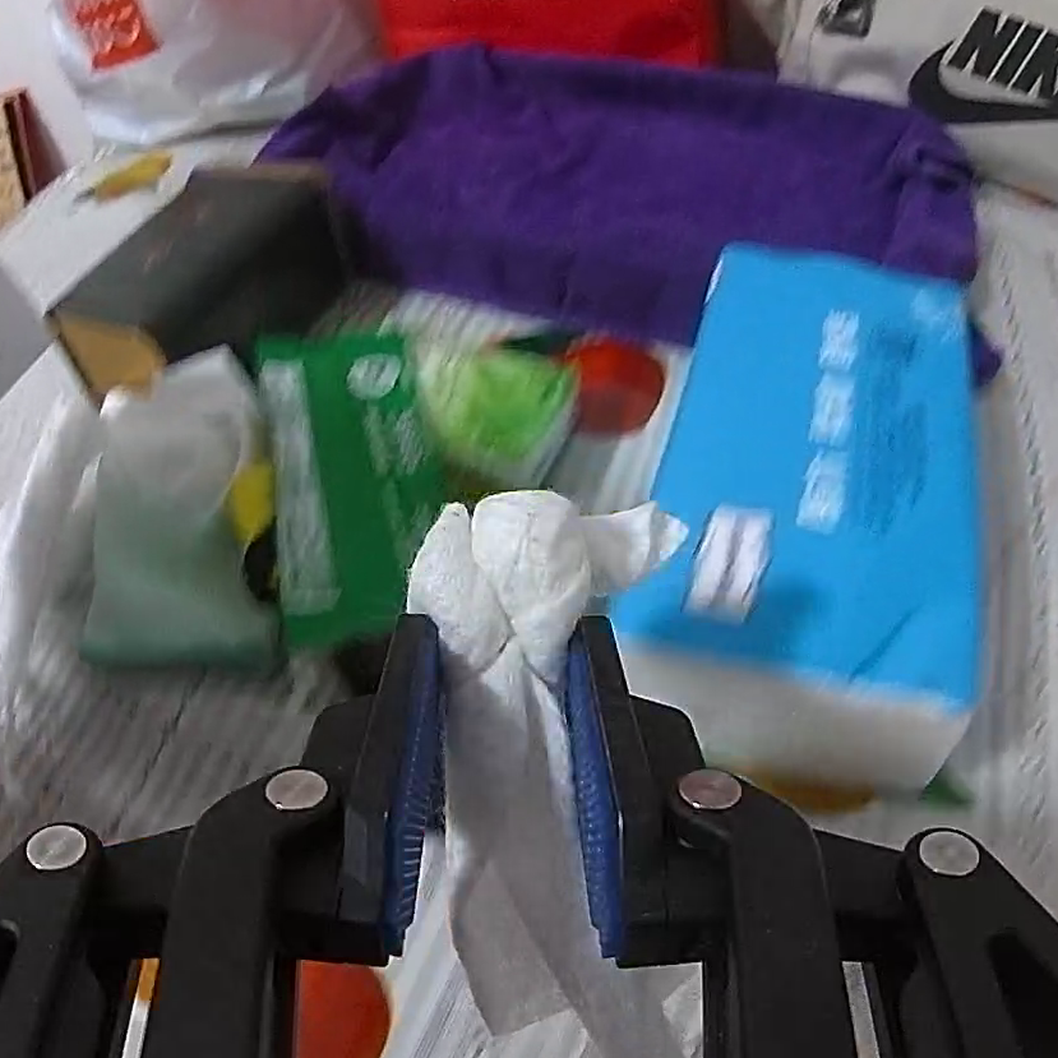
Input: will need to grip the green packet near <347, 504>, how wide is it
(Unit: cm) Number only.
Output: 5.3
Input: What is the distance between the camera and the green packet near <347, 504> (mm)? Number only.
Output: 223
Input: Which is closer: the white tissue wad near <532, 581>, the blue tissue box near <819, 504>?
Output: white tissue wad
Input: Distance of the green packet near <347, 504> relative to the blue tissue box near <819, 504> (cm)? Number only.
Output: 12.9
